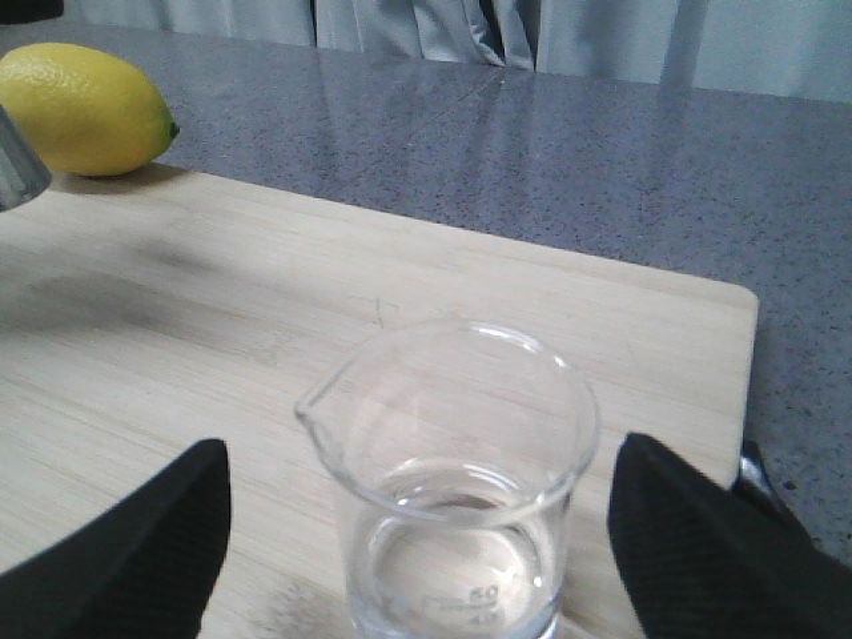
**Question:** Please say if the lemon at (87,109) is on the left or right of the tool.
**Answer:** Left.

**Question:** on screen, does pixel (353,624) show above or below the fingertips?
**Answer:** Below.

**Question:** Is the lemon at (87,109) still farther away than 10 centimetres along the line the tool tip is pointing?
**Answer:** Yep.

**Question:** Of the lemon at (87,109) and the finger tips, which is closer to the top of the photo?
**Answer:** The lemon at (87,109).

